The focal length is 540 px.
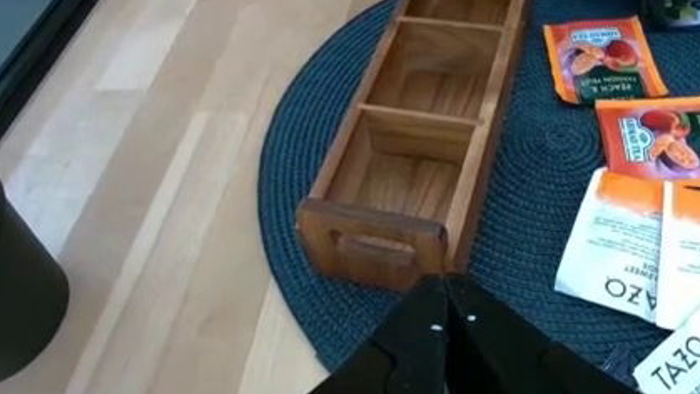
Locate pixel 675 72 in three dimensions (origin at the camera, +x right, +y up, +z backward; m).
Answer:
(0.208, 0.080, -0.330)

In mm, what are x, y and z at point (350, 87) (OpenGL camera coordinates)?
(1, 76, -378)

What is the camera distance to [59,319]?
31.2cm

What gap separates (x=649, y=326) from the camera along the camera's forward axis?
0.24 metres

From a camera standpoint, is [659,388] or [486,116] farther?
[486,116]

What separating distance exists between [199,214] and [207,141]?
0.197 feet

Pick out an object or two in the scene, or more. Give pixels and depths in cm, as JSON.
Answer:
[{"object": "tray", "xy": [423, 87], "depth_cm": 33.9}]

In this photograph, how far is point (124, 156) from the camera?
1.246 feet

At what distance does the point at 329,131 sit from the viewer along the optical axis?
35.8cm

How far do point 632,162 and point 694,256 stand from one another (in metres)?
0.07

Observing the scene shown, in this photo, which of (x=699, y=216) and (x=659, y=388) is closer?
(x=659, y=388)

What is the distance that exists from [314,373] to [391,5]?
287 mm

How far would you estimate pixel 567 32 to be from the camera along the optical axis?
0.36 metres

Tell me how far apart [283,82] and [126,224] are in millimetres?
143

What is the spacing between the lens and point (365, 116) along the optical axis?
0.29 m

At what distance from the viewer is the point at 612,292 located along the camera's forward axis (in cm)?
25.1

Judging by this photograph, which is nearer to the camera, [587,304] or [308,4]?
[587,304]

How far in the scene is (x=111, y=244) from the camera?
0.34 m
